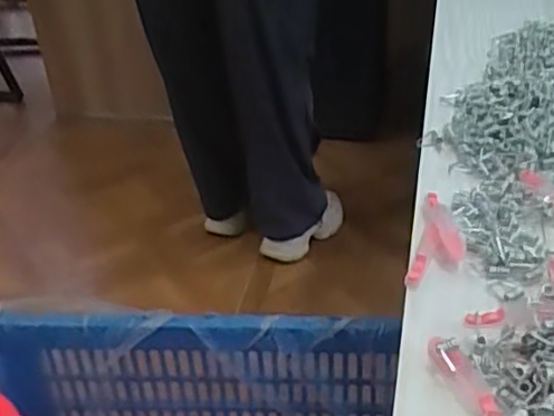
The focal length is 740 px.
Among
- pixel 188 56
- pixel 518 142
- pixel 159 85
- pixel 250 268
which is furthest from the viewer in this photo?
pixel 159 85

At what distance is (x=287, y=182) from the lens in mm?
1475

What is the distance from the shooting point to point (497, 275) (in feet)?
1.61

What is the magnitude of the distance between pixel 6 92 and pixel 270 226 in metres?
1.28

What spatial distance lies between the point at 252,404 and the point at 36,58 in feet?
5.81

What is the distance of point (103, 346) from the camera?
3.215 feet

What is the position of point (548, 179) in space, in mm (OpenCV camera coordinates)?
(216, -23, 577)

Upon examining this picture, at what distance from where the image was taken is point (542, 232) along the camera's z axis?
0.52 meters

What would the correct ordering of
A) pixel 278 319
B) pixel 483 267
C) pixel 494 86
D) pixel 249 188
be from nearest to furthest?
pixel 483 267 < pixel 494 86 < pixel 278 319 < pixel 249 188

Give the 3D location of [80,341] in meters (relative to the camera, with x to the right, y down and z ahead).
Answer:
(-0.251, 0.171, 0.983)

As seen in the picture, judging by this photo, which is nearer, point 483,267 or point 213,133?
point 483,267

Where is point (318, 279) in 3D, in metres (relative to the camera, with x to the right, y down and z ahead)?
(0.095, 0.160, 1.675)

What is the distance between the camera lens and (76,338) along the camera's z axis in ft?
3.21

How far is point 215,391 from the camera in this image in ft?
3.36

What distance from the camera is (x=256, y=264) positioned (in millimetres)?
1753

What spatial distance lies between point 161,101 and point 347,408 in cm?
118.3

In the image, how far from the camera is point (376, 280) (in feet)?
5.31

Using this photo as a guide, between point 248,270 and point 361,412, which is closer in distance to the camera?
point 361,412

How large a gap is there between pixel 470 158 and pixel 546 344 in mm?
239

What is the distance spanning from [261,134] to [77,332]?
542 mm

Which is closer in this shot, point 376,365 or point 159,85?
point 376,365

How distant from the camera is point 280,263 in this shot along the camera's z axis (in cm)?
172.6

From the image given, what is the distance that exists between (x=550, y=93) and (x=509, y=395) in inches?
14.15
